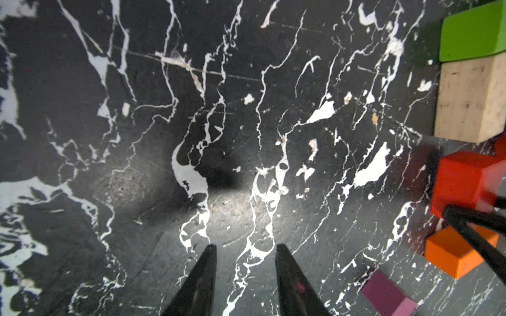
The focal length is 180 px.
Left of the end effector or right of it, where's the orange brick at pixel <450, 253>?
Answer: In this image, the orange brick at pixel <450, 253> sits on the gripper's right.
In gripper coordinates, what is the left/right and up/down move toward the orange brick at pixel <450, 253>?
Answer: The sideways and vertical offset from the gripper's axis to the orange brick at pixel <450, 253> is 21.2 cm to the right and 8.1 cm down.
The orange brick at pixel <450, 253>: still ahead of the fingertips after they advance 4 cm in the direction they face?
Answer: Yes
